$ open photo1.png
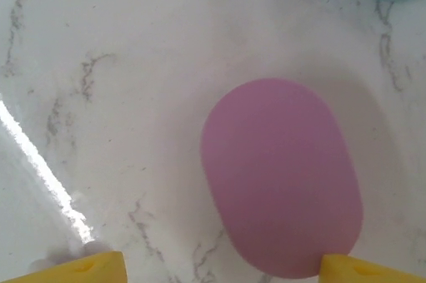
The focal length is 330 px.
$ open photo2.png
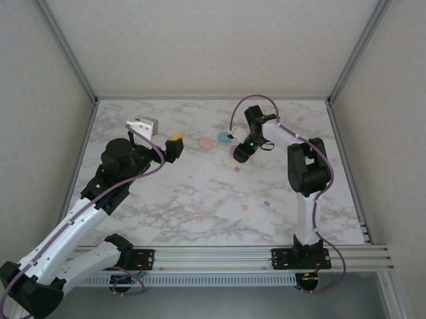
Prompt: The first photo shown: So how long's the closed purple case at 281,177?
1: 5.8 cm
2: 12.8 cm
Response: 1

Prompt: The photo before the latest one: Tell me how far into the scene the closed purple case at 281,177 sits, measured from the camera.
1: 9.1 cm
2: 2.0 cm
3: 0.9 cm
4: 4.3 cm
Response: 1

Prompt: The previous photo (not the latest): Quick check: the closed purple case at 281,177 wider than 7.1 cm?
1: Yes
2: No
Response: 2

